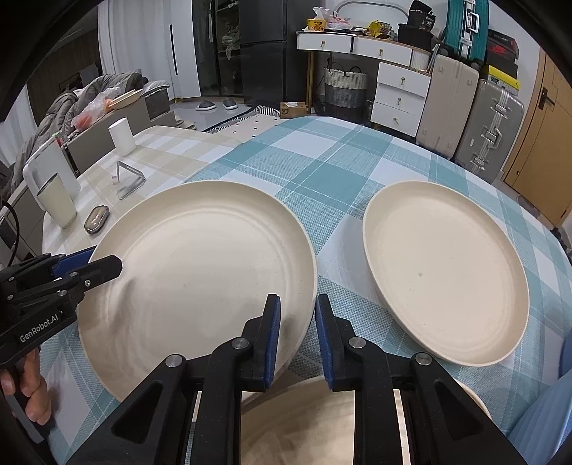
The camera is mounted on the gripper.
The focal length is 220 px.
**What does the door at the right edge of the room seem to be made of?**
It seems to be made of wood.

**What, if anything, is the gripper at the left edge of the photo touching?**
The rim of a plate

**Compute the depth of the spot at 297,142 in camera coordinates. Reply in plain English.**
Estimated at 33 centimeters.

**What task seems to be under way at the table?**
Robotic grippers seem to be handling or arranging plates on the table.

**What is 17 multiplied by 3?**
51

